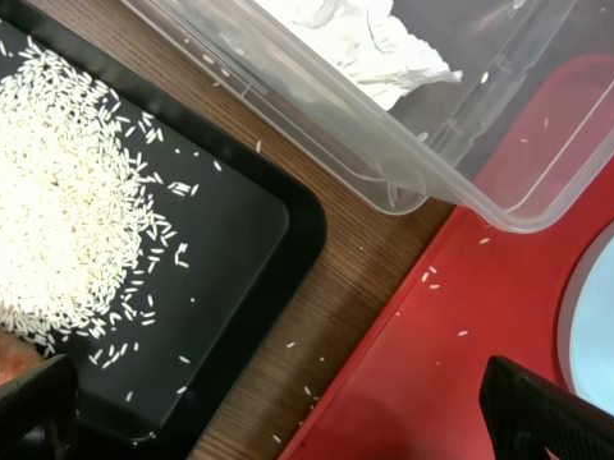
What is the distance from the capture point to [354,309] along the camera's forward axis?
0.26m

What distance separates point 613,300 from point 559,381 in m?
0.07

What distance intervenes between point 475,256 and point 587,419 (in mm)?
208

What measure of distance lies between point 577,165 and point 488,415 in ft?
0.34

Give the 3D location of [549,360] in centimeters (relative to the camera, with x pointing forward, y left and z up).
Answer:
(29.1, -16.6, -9.0)

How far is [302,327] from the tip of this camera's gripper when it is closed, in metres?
0.16

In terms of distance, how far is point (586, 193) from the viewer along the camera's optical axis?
0.914 feet

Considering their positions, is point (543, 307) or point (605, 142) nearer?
point (605, 142)

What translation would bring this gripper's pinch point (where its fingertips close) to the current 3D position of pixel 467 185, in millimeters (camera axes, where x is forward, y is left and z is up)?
(47, -60, 49)

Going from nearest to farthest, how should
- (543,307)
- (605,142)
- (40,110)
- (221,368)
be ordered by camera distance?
(605,142) → (40,110) → (221,368) → (543,307)

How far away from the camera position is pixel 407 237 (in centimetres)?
25.6

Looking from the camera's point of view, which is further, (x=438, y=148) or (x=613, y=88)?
(x=438, y=148)

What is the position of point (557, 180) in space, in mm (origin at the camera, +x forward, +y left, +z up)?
(154, -90, 18)

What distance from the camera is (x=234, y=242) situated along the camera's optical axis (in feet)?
0.75

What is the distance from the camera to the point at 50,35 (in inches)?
7.55

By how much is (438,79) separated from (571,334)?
195 millimetres

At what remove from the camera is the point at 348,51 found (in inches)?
8.35

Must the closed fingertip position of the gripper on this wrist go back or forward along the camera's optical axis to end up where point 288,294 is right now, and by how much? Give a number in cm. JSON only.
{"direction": "forward", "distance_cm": 13.5}

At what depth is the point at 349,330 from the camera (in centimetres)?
25.6

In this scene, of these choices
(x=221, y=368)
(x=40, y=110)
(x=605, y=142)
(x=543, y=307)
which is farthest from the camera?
(x=543, y=307)

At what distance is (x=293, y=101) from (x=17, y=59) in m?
0.14

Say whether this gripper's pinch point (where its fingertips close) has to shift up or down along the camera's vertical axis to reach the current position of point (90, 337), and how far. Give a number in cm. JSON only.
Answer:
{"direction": "down", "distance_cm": 2.4}

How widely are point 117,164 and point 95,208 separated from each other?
0.085 ft

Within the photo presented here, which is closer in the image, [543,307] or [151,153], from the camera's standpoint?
[151,153]

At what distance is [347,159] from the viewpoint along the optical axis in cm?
23.8

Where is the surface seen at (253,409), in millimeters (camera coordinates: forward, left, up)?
(249, 32, -109)

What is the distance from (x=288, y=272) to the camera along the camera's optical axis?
23.5 cm
